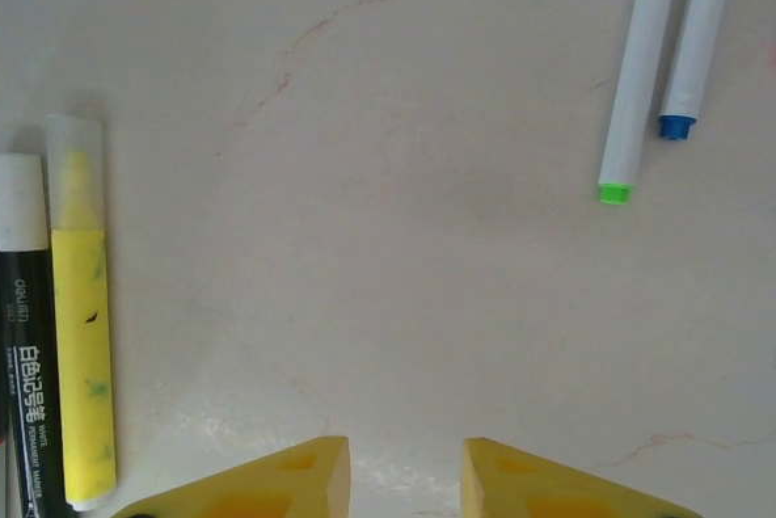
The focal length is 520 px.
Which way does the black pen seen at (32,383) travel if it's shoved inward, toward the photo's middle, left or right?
right
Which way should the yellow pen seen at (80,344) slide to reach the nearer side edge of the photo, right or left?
left
